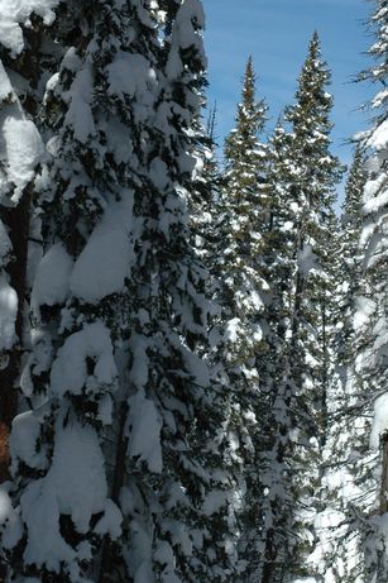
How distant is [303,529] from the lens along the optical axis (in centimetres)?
3721

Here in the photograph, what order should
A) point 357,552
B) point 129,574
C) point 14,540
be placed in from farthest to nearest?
1. point 357,552
2. point 129,574
3. point 14,540

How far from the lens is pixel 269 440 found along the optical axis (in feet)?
112

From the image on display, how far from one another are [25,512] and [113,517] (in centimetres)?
113

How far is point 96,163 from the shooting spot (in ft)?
33.3

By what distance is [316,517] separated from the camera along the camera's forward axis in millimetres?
35388

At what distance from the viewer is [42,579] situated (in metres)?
9.29

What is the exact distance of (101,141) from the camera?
10.2m

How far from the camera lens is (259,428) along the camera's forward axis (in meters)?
34.1

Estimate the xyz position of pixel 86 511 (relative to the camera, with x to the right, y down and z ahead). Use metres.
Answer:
(-1.18, 2.42, 9.49)

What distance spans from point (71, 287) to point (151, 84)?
2970 mm

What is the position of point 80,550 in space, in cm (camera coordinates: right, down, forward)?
(-126, 288, 956)

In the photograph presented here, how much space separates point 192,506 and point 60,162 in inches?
228

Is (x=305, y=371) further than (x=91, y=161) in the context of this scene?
Yes

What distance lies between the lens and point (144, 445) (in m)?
10.9

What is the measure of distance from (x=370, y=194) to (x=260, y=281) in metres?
10.9

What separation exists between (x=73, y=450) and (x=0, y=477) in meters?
1.02

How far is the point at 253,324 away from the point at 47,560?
73.6 ft

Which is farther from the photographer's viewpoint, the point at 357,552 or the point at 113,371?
the point at 357,552

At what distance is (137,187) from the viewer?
10.7 meters

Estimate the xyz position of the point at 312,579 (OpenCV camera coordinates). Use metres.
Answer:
(5.72, 13.89, 41.04)

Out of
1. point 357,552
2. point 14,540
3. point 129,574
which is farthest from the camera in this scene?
point 357,552

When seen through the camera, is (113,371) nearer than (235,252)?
Yes
